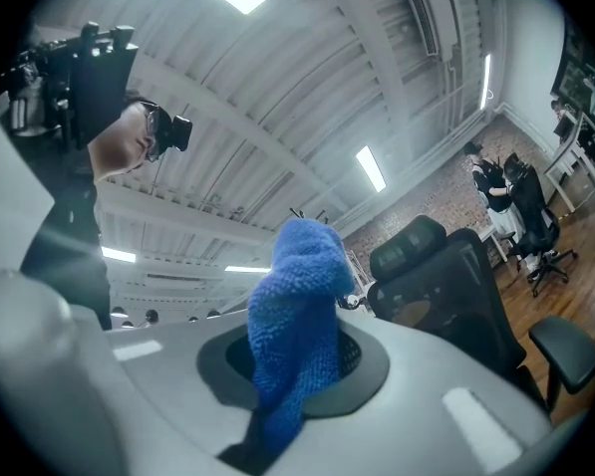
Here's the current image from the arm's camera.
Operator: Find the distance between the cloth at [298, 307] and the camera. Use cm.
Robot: 6.8 cm
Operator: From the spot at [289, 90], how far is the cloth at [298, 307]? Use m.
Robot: 1.936 m
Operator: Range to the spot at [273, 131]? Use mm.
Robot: 1539 mm
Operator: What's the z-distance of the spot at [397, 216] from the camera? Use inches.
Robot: 107.2 in
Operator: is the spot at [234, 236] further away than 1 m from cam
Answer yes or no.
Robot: yes
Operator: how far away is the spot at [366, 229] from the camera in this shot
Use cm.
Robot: 314.6 cm
